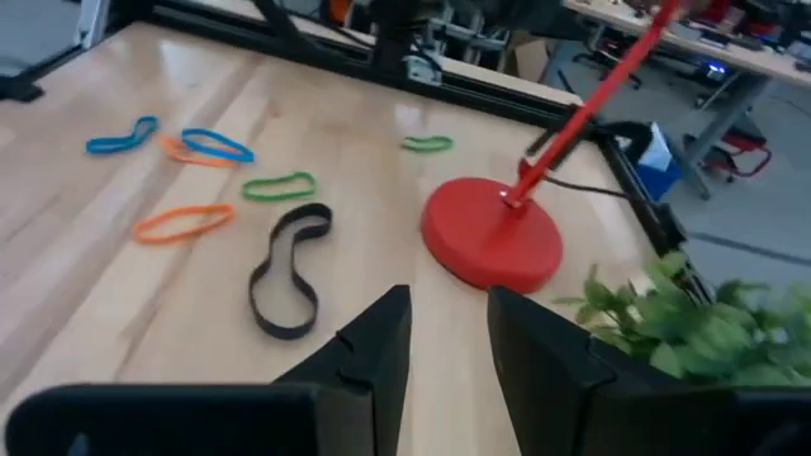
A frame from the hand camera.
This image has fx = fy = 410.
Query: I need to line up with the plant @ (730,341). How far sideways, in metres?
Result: right by 0.151 m
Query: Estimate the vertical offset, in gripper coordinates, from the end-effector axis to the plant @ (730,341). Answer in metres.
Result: down by 0.068 m
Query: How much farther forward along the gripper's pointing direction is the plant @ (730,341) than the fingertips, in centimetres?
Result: approx. 7.5 cm
